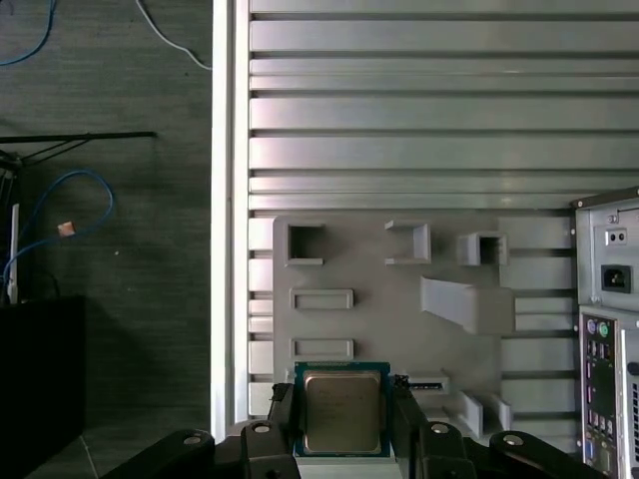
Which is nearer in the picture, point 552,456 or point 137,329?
point 552,456

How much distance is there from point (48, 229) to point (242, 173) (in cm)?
115.5

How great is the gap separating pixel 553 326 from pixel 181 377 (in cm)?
110.5

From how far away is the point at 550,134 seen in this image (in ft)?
1.29

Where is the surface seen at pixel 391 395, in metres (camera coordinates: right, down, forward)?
(0.027, 0.056, 0.146)

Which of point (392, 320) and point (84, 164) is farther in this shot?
point (84, 164)

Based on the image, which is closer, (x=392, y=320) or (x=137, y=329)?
(x=392, y=320)

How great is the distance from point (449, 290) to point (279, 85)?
0.841 feet

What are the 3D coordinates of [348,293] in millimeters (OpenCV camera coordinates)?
(27, 46, 366)

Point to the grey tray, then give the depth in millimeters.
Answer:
[379,329], 377 millimeters

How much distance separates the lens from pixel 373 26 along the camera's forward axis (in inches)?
15.53

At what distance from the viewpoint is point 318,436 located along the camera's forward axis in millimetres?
150

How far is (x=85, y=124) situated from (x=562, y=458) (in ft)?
4.87

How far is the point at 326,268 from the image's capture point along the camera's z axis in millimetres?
379

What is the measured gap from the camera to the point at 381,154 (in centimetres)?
39.0

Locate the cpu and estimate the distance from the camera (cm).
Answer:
[342, 411], 15.0 cm

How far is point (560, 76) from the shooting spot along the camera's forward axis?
394 mm

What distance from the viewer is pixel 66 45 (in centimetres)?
127.1

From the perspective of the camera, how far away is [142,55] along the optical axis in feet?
4.13
